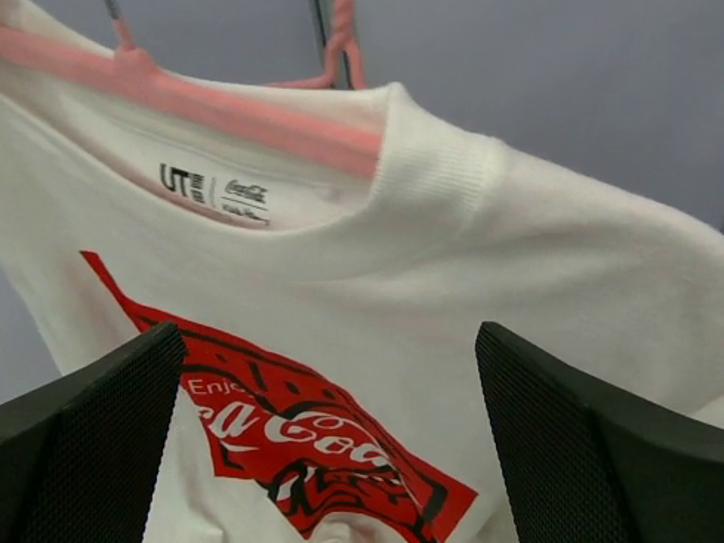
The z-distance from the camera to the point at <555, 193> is 4.6 inches.
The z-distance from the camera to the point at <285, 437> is 14.7 inches.
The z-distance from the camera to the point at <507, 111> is 17.9 inches.
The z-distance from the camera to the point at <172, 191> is 8.1 inches.
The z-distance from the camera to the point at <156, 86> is 6.5 inches.
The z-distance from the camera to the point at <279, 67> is 21.8 inches.
